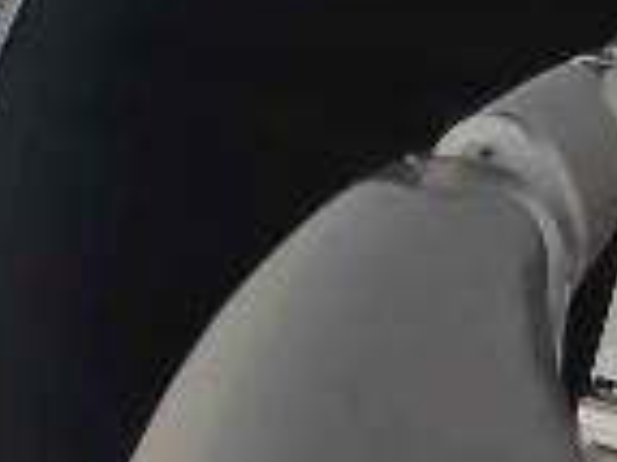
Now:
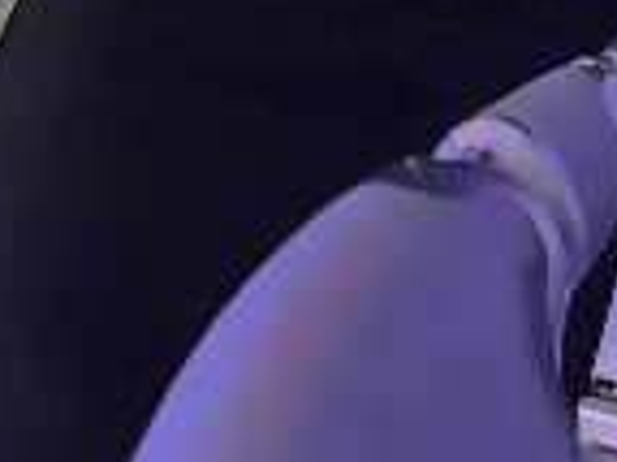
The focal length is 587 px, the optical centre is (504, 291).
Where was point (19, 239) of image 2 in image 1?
[31, 233]
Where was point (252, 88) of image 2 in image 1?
[262, 76]
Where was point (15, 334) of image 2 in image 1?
[28, 328]
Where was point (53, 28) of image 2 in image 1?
[62, 23]
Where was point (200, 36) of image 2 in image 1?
[209, 26]
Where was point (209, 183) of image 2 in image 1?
[220, 172]
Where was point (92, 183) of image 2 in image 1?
[103, 175]
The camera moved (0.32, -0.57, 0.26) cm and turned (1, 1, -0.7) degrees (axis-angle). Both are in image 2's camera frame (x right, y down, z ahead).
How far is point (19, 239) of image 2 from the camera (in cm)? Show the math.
Match in image 1: (31, 233)
Lens distortion: too large to triangulate
Estimated depth ≈ 93.0 cm
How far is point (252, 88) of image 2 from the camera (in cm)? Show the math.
Match in image 1: (262, 76)
Lens distortion: too large to triangulate
Estimated depth ≈ 87.4 cm
